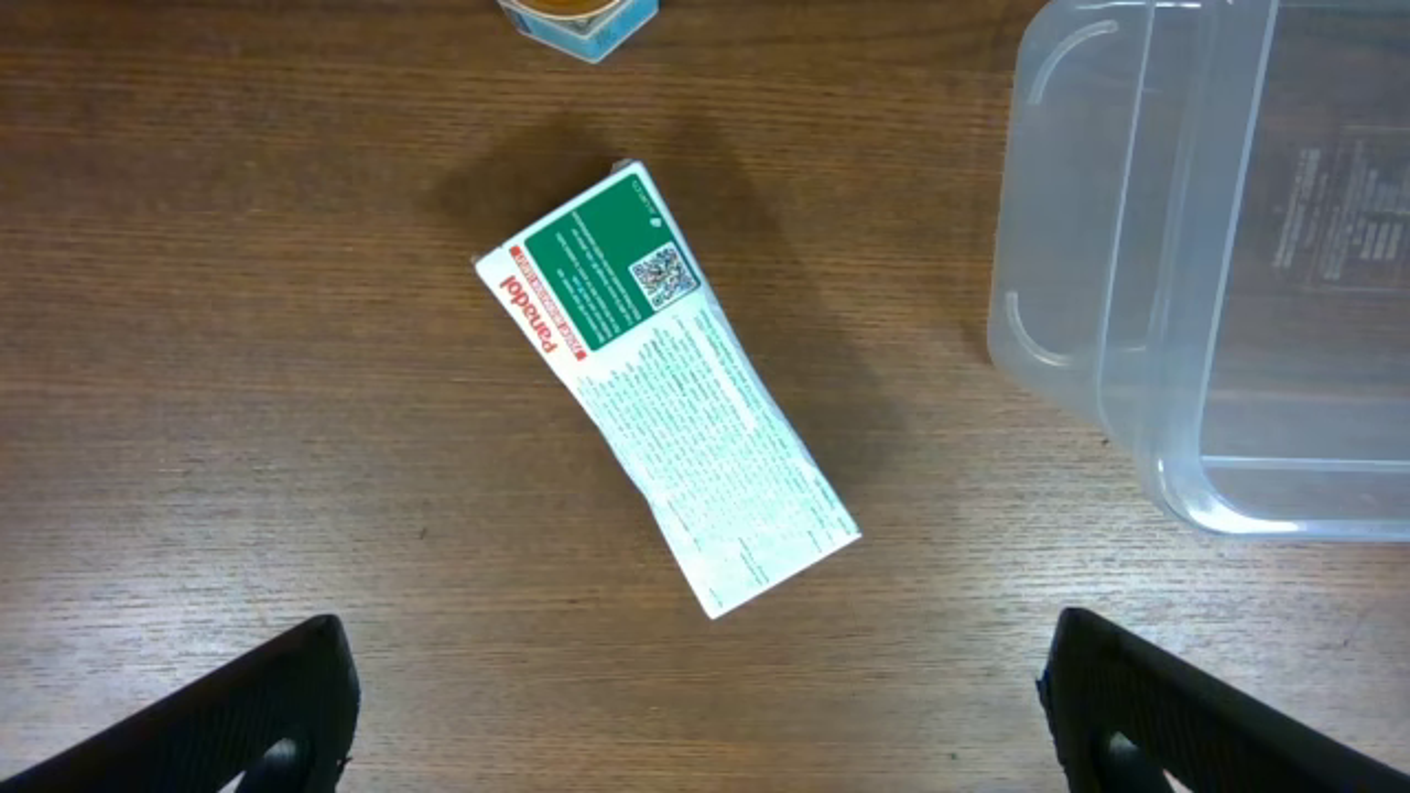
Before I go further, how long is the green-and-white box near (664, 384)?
11.9 centimeters

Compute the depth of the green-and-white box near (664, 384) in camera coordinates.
19.1 centimeters

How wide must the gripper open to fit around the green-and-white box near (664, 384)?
4.4 centimeters

